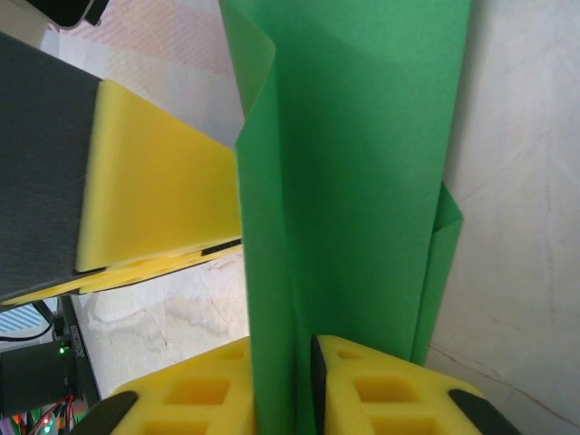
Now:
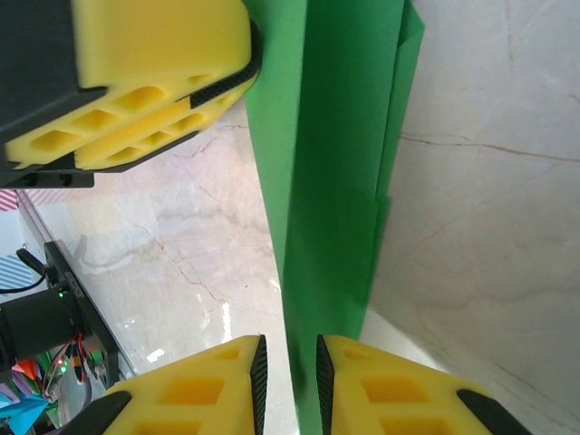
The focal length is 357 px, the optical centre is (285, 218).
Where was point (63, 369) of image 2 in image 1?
[47, 429]
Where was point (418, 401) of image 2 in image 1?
on the gripper
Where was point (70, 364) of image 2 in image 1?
[55, 425]
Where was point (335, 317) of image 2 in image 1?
out of view
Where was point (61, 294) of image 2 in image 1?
[62, 350]
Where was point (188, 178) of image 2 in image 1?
[202, 288]
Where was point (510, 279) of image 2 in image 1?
out of view
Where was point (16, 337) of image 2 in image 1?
[7, 393]
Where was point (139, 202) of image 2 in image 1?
[151, 289]
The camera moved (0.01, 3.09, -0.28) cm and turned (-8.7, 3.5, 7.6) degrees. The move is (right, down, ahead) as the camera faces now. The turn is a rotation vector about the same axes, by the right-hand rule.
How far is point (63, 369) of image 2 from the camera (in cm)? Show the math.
Match in image 1: (47, 429)
Lens distortion: small
With the camera's turn undone = (47, 429) rotated by (8.7, -3.5, -7.6) degrees = (61, 397)
Shift in y = 397 - 369 = 28 px
Pixels from centre = 397 - 218 = 179 px
Depth = (focal length × move down - pixels from centre × move ahead) / shift = (357 × 3.09 - 179 × (-0.28)) / 28 = (1103.13 - (-50.12)) / 28 = 1153.25 / 28 = 41.2 cm
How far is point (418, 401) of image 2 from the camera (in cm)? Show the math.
Match in image 1: it moves with the camera, so can't triangulate
Depth ≈ 6.1 cm
